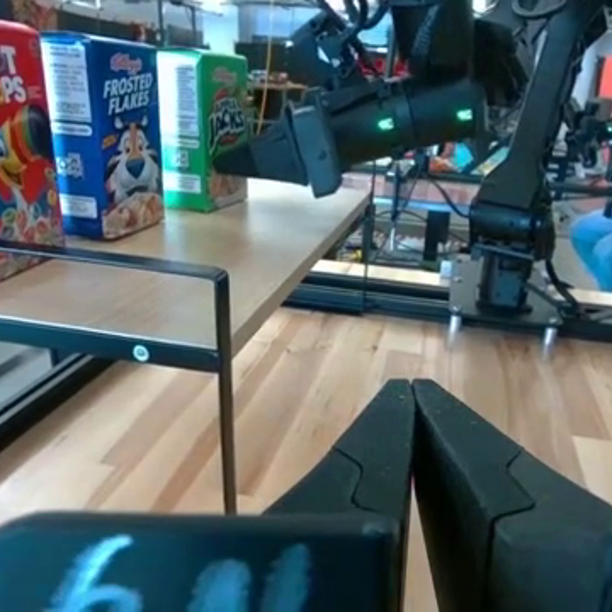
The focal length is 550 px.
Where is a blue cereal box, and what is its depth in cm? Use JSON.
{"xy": [99, 68], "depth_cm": 31.7}
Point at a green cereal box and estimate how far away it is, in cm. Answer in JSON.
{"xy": [201, 77], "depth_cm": 41.3}
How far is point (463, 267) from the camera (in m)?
0.727
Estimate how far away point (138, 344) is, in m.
0.234
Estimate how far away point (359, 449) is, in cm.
7.4
